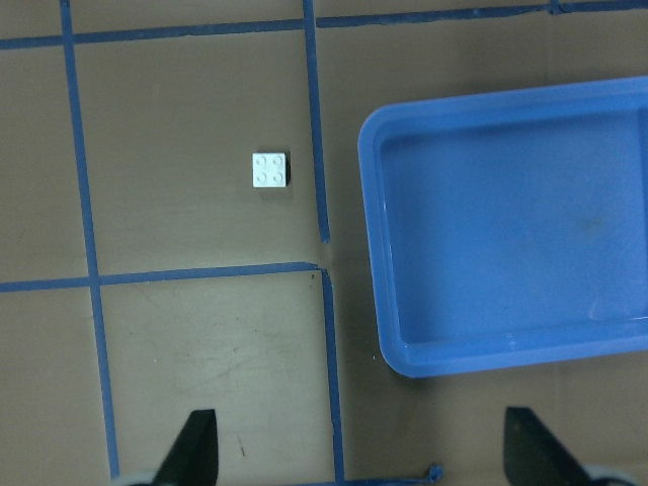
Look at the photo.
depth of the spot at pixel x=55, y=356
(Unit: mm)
488 mm or so.
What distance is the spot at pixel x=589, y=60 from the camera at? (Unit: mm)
It's 472 mm away.
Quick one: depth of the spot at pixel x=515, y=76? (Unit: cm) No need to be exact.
47 cm from the camera.
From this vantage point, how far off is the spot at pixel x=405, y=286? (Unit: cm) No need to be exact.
I'd estimate 49 cm.
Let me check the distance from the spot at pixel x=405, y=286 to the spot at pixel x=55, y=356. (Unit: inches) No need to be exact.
Just about 15 in.
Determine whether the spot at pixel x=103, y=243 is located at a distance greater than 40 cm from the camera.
Yes.
